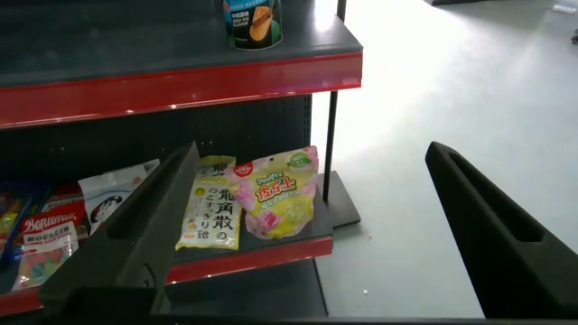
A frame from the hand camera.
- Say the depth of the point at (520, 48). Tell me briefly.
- 2.287m or so.
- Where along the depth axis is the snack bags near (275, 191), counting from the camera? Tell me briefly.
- Roughly 0.573m.
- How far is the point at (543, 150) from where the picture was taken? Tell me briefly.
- Close to 1.542m.
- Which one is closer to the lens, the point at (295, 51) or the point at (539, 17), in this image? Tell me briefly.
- The point at (295, 51), I think.
